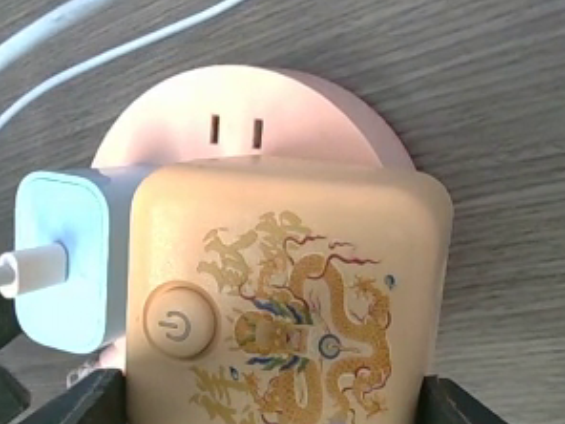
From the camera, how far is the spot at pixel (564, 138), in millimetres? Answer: That's 194 millimetres.
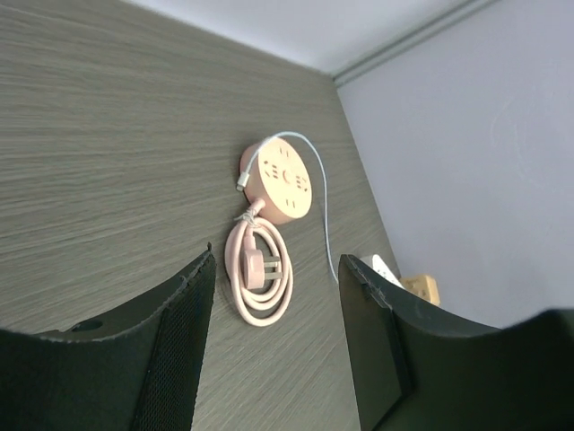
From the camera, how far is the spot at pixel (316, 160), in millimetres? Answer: That's 553 millimetres.
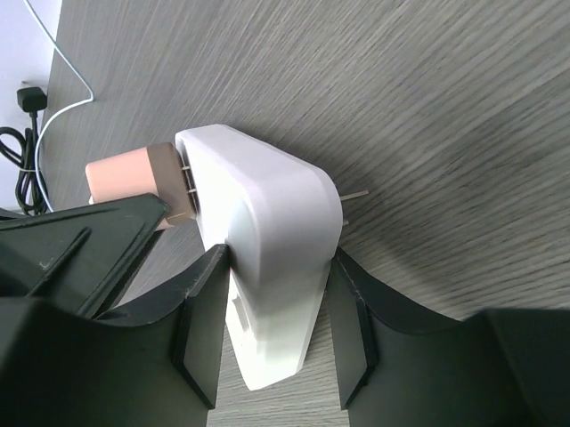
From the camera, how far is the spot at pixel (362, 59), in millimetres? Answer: That's 150 millimetres.
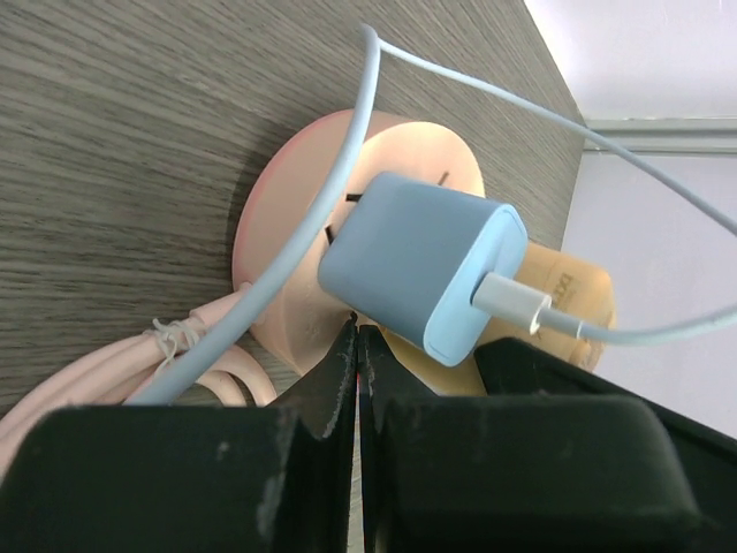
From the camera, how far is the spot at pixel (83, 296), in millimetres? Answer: That's 112 millimetres.
